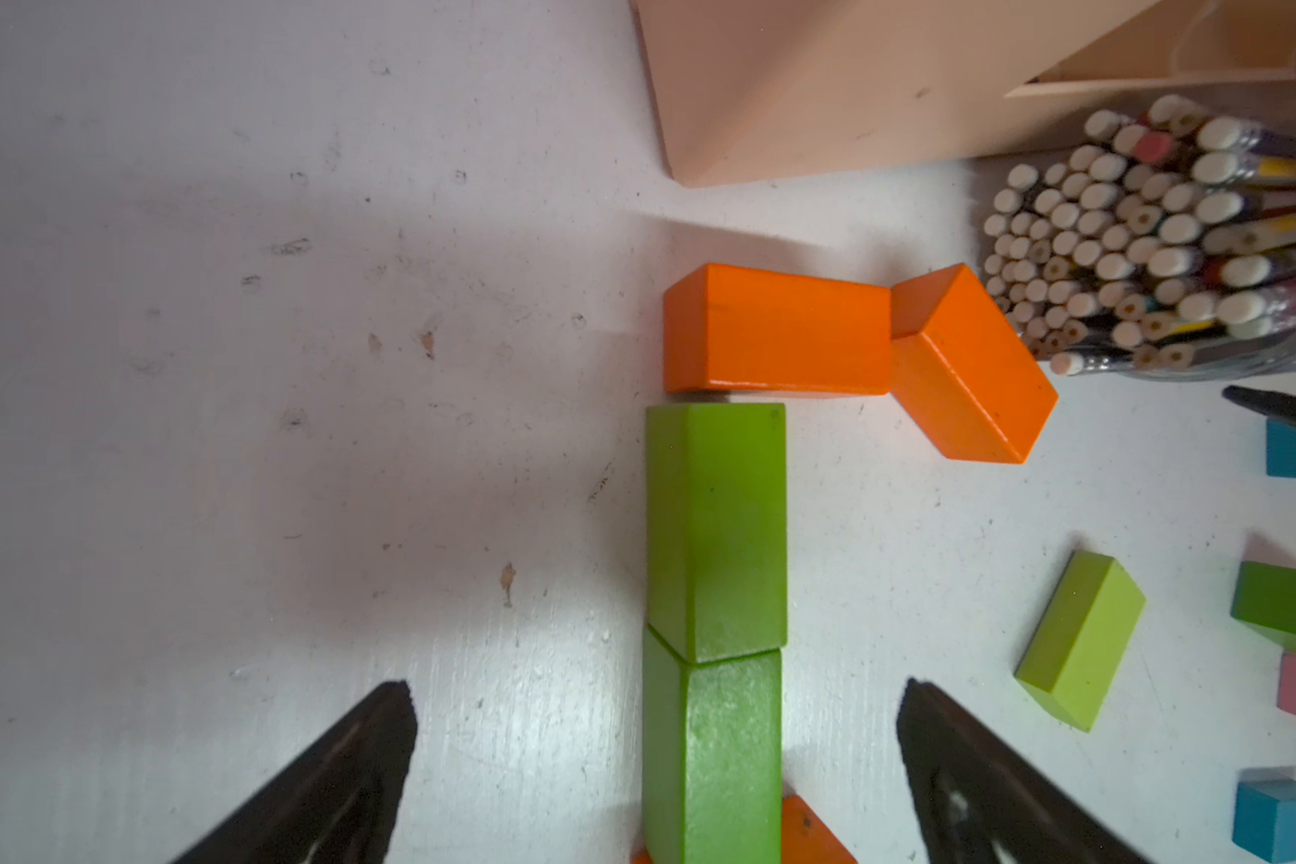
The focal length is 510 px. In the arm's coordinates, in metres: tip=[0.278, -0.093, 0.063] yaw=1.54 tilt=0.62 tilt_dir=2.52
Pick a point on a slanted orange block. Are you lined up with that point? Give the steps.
Slanted orange block: at (969, 364)
Where the gripper would land, going straight down: (583, 622)
Gap right in the image ≈ 0.114 m
Gap up in the image ≈ 0.070 m
Image right, in the arm's axes = (cos(yaw), sin(yaw)) = (cos(1.54), sin(1.54)) = (0.031, 1.000)
Image up, in the arm's axes = (-sin(yaw), cos(yaw)) = (-1.000, 0.031)
Move = gap right × image right + gap up × image up = 0.114 × (0.031, 1.000) + 0.070 × (-1.000, 0.031) = (-0.066, 0.116) m
New position = tip + move = (0.278, -0.093) + (-0.066, 0.116) = (0.212, 0.023) m
Distance to move = √((-0.066)² + 0.116²) = 0.133 m
Lined up (within 0.02 m)? 0.133 ≥ 0.02, so no
